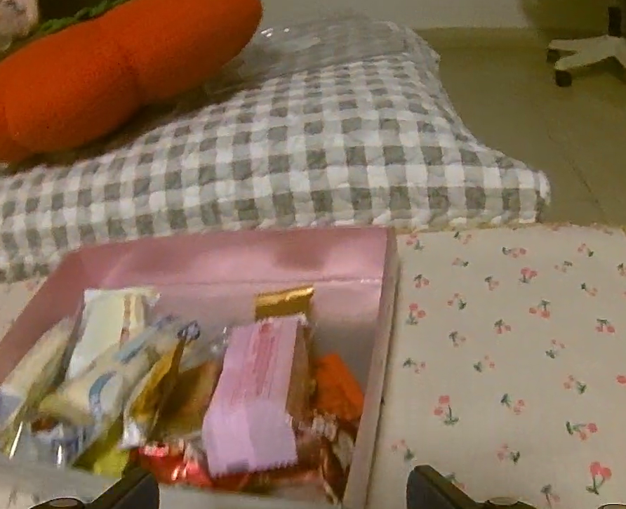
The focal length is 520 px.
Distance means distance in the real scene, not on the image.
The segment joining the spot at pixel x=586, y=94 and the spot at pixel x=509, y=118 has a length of 0.38 metres.
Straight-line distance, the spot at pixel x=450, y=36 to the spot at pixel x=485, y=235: 1.95 metres.
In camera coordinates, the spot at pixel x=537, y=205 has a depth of 0.40 metres.
